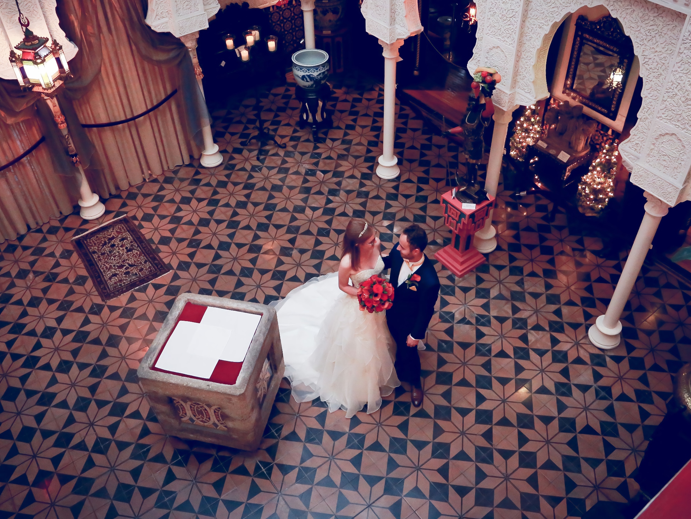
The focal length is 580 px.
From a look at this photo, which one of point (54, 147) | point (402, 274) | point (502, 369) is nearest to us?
point (402, 274)

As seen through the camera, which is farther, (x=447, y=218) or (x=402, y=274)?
(x=447, y=218)

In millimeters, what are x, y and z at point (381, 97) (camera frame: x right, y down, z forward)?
(511, -2317, 8338)

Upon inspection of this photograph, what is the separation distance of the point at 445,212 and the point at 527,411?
2008 millimetres

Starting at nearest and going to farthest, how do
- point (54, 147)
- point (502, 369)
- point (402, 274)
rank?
point (402, 274) < point (502, 369) < point (54, 147)

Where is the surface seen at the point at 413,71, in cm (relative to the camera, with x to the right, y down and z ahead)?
(94, -261, 809)

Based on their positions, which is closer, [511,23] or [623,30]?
[511,23]

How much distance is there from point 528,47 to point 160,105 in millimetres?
4259

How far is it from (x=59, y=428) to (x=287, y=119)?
4897mm

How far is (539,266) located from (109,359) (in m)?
4.28

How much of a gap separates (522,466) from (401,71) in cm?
566

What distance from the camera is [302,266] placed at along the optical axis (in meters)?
6.05

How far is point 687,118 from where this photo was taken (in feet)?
11.8

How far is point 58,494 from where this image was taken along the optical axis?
4385 mm

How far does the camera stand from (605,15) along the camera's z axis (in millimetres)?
5463

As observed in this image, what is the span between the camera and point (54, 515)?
4280mm

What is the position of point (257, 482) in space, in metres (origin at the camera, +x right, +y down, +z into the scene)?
(-0.67, 1.69, 4.43)

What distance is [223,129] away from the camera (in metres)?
7.89

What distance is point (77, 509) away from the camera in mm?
4312

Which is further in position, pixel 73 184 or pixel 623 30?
pixel 73 184

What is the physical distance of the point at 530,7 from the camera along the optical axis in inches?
170

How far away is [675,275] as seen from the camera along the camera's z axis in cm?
578

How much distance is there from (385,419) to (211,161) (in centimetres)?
412
